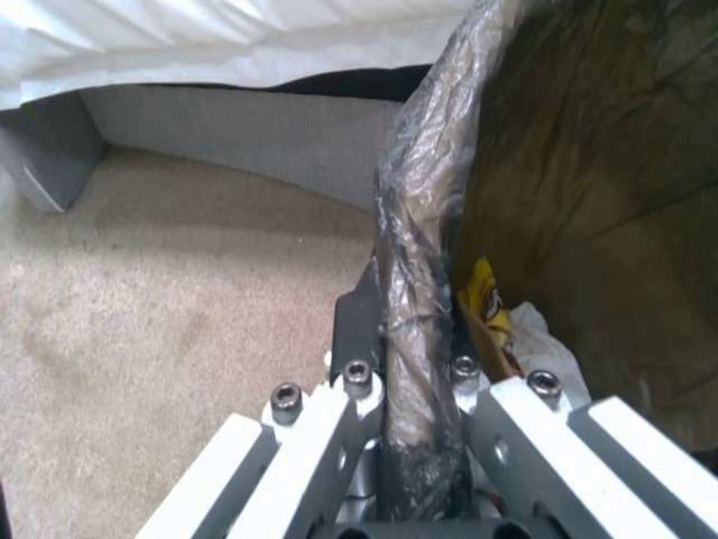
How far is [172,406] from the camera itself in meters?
0.497

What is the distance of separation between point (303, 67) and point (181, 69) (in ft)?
0.519

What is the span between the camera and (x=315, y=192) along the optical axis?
0.672 m

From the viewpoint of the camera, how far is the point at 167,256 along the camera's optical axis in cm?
60.8

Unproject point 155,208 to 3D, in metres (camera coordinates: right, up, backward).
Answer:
(-0.366, 0.089, -0.654)

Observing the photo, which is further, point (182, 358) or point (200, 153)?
point (200, 153)

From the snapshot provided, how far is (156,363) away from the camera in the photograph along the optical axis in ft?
1.719

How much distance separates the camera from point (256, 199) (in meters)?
0.668

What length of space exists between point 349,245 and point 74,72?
415 mm

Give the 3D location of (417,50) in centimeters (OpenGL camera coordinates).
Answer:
(6.6, 18.3, -39.4)

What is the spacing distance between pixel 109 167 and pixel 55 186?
10.3cm

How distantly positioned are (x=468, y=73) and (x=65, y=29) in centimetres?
52.0

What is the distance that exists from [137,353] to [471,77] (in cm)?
56.7

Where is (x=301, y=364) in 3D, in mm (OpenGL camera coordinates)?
(-81, -99, -528)

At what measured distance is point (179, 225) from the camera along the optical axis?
0.636 meters

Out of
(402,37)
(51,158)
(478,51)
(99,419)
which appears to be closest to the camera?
(478,51)

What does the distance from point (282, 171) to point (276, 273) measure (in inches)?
6.16

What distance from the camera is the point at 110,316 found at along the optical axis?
557 millimetres

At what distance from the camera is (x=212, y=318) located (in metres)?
0.558

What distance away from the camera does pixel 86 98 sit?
0.641m

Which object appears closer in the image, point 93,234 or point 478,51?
point 478,51

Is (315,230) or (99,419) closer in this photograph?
(99,419)

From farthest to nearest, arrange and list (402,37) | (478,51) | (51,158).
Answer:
(51,158) > (402,37) > (478,51)
